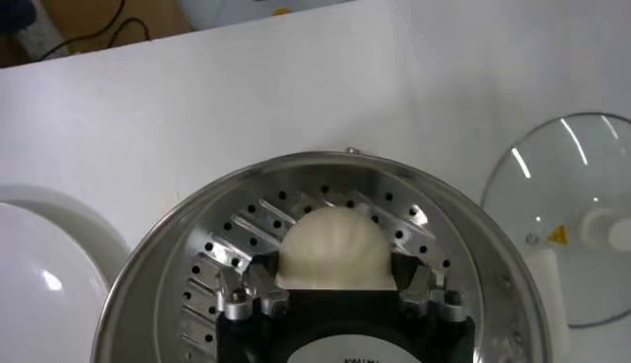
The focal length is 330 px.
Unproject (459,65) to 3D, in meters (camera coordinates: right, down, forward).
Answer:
(0.184, -0.157, 0.426)

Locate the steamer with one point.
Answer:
(167, 258)

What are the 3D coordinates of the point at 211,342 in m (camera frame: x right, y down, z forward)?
(-0.092, 0.134, 0.277)

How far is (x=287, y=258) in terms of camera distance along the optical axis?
0.230 metres

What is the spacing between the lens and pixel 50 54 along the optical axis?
1.031m

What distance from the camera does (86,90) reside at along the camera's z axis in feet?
1.289

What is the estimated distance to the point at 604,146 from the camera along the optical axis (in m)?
0.440

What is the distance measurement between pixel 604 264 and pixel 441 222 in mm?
344

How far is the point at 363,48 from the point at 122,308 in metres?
0.375

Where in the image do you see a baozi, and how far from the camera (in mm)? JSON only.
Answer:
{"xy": [332, 247], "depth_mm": 222}

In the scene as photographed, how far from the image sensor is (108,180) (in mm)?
401

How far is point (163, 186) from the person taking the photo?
1.331 ft

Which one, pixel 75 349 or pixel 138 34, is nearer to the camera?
pixel 75 349

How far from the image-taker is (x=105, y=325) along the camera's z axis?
204mm

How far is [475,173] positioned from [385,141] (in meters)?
0.128

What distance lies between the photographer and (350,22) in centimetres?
41.4

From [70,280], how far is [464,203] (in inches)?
17.57

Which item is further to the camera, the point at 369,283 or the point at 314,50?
the point at 314,50

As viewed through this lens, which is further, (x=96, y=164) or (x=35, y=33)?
(x=35, y=33)
